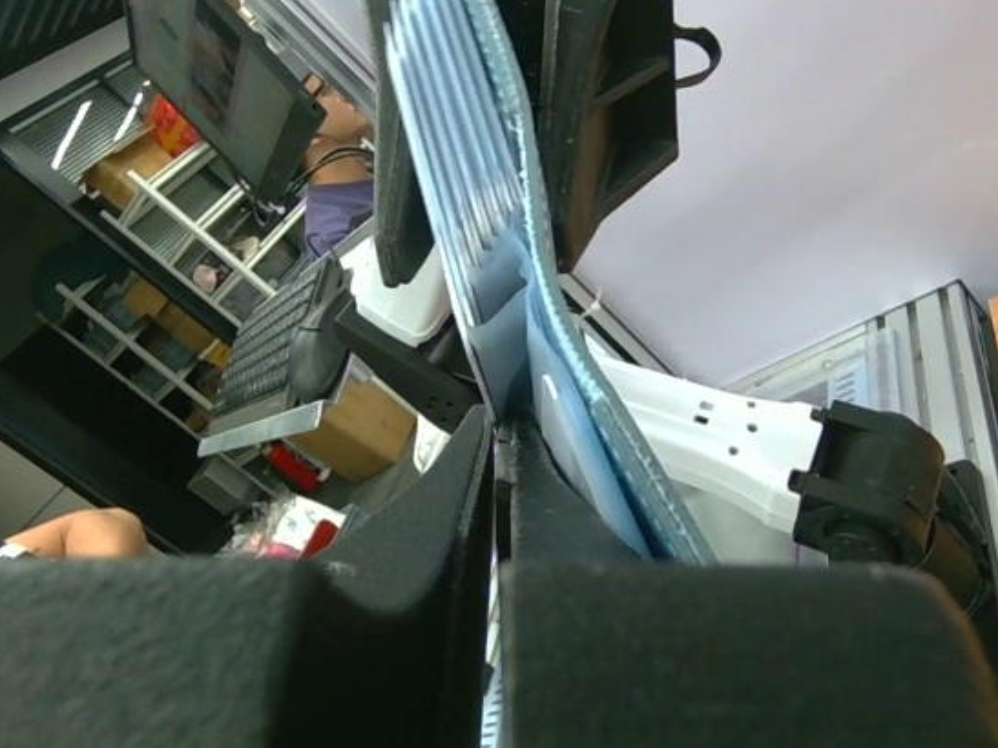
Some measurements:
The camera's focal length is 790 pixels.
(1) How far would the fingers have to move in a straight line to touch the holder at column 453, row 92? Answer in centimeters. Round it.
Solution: 6 centimeters
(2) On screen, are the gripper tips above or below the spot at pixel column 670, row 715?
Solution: above
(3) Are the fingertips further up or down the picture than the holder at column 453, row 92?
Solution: down
